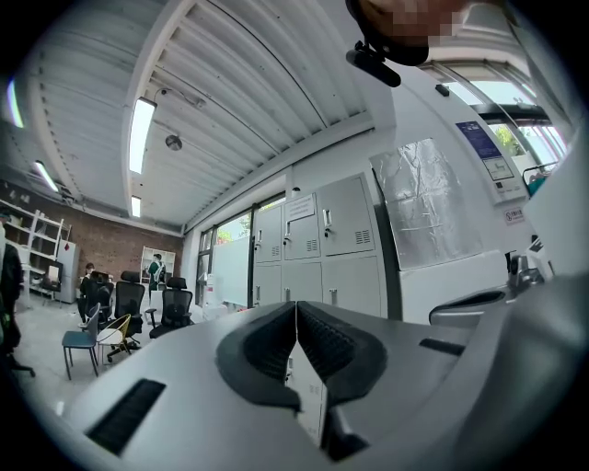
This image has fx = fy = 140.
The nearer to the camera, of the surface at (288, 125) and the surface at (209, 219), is the surface at (288, 125).
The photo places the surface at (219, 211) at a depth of 9ft.
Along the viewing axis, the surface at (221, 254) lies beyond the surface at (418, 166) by 8ft.
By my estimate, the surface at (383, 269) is 2ft from the camera.
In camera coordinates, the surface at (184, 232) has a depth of 13ft.
